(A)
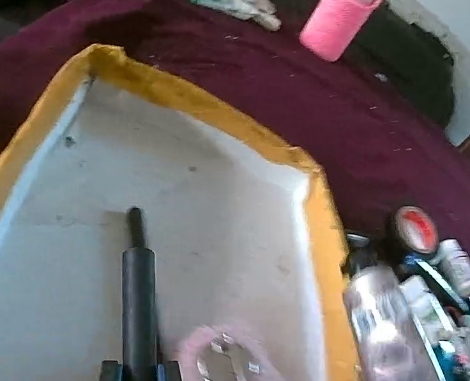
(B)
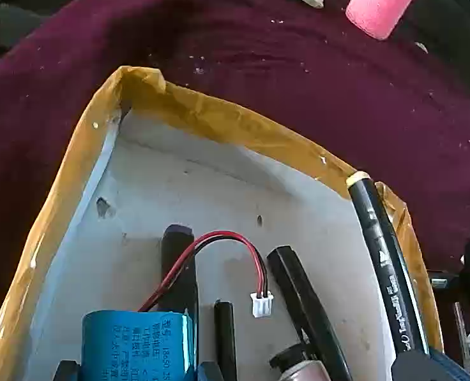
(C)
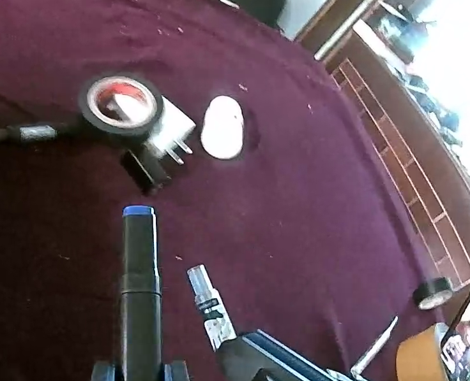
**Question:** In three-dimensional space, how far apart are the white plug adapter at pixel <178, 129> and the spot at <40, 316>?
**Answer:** 18.0 centimetres

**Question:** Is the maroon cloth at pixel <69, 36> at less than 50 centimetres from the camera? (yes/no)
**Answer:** yes

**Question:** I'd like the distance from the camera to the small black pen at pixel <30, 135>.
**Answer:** 22.9 centimetres

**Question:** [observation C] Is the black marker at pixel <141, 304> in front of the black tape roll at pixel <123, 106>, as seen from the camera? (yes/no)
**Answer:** yes

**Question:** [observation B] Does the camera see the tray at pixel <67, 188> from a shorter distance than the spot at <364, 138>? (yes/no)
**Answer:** yes

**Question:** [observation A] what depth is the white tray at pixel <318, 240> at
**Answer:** 25.9 centimetres

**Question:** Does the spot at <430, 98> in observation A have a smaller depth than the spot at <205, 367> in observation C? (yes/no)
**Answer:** no

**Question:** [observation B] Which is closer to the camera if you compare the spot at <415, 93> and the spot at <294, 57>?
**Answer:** the spot at <294, 57>

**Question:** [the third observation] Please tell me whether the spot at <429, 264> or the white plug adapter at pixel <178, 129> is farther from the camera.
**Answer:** the spot at <429, 264>

